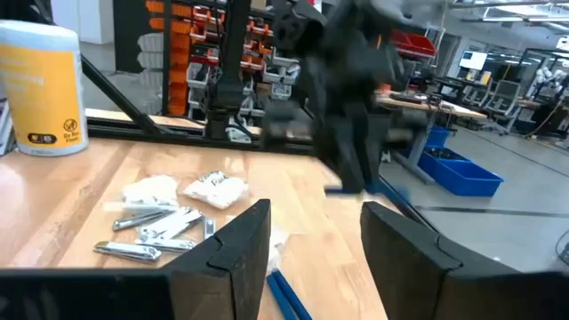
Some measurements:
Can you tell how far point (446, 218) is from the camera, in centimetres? 234.1 centimetres
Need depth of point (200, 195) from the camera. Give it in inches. 18.3 inches
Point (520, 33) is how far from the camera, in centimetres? 499.1 centimetres
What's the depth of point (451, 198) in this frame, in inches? 106.1 inches
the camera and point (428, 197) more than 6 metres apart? No
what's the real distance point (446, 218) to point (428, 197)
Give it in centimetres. 32.0 centimetres
